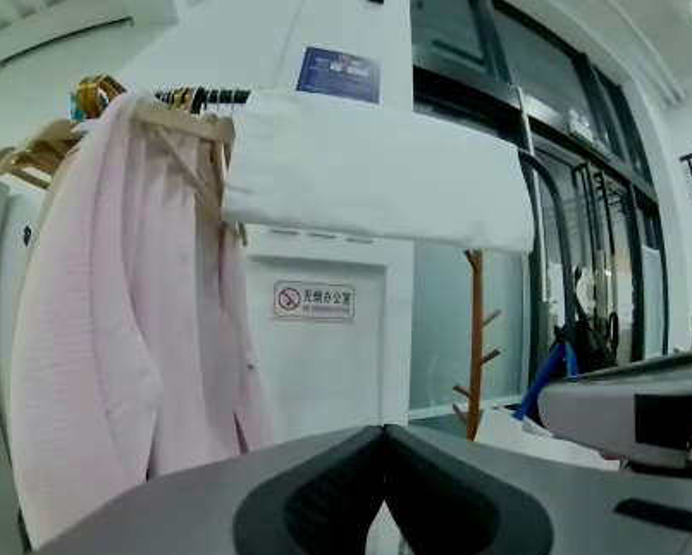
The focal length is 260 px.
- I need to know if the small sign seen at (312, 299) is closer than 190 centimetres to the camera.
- Yes
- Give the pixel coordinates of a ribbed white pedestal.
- Not found
